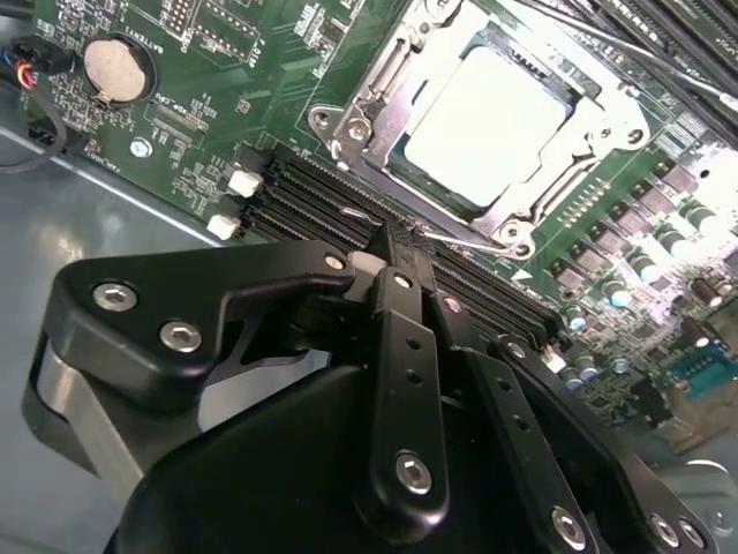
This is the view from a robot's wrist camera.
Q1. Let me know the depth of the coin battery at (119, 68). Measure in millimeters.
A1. Somewhere near 149 mm.

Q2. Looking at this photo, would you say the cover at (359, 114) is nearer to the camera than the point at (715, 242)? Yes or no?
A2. yes

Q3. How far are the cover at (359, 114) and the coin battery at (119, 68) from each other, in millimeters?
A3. Approximately 80 mm.

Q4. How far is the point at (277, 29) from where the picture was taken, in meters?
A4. Maybe 0.146 m.

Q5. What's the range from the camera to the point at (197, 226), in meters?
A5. Somewhere near 0.184 m.

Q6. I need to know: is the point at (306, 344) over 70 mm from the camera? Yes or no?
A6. yes

